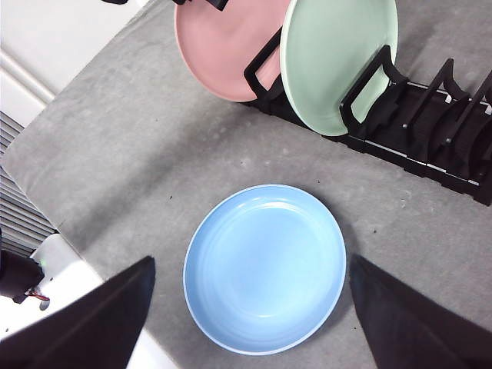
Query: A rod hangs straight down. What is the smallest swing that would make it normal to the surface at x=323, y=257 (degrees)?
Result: 23
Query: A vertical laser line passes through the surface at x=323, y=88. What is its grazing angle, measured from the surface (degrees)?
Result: 14
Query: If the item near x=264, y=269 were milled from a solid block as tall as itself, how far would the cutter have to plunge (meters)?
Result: 0.023
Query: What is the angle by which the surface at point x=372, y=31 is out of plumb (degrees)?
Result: 12
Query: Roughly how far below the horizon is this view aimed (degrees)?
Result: 53
